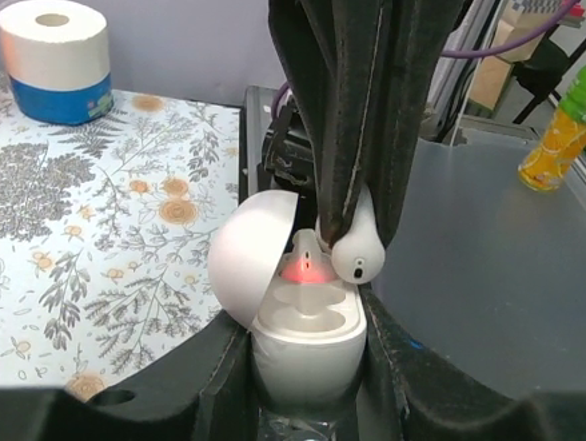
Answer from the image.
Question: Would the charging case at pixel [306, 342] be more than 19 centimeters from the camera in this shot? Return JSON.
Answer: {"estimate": false}

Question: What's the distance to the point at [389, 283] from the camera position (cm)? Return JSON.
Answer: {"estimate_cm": 55.5}

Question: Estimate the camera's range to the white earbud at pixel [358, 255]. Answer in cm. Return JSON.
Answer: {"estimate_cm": 11.7}

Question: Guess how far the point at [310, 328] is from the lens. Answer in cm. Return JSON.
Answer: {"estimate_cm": 9.9}

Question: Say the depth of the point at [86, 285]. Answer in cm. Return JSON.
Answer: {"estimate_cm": 46.9}

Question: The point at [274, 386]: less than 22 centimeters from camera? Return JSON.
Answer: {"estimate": true}

